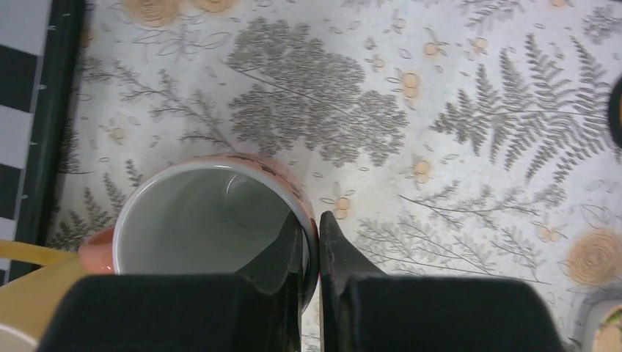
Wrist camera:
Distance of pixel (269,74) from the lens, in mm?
~212 mm.
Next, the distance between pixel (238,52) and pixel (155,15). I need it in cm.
~5.8 cm.
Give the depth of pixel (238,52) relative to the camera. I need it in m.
~0.209 m.
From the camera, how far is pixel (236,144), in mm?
~219 mm.
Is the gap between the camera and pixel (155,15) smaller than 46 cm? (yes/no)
Yes.
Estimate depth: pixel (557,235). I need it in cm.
~23.4 cm.
